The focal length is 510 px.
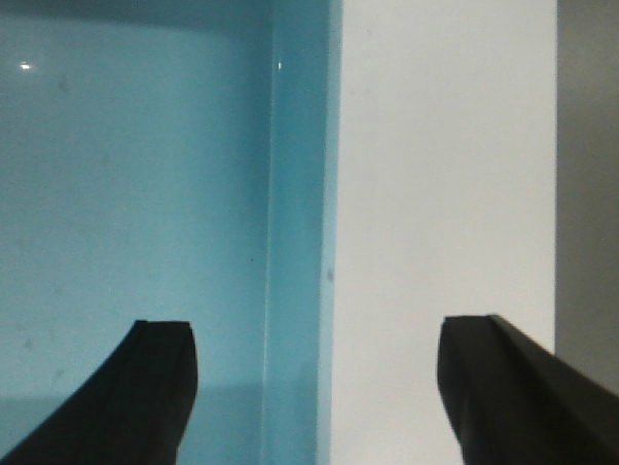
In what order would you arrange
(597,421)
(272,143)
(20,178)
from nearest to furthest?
(597,421), (20,178), (272,143)

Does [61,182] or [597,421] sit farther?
[61,182]

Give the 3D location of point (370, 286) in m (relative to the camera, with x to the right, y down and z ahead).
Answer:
(0.033, 0.029, 0.278)

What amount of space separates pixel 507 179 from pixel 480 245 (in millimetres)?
41

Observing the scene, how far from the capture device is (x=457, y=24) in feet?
0.92

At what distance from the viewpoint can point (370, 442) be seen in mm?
282

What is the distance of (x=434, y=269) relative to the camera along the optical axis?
28.2 cm

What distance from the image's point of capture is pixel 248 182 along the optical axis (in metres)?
0.25

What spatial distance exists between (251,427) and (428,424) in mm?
97

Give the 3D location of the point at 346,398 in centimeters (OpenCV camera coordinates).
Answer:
(2.0, 8.9, 27.9)

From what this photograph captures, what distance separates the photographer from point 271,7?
0.26 metres

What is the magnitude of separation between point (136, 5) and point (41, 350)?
6.56 inches

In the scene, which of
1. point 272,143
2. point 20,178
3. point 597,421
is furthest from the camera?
point 272,143

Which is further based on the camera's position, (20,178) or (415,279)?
(415,279)

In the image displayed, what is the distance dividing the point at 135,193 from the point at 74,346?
0.07 metres

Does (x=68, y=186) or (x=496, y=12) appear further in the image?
(x=496, y=12)

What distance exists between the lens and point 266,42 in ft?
0.86

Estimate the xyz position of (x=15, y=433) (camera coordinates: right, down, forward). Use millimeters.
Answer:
(-136, 93, 243)

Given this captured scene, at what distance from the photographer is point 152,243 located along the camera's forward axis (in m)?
0.24

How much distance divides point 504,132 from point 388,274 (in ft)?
0.34

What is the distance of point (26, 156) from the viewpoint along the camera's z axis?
0.23 m

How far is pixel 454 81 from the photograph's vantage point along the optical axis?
0.28m

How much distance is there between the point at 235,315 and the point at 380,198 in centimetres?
9.9
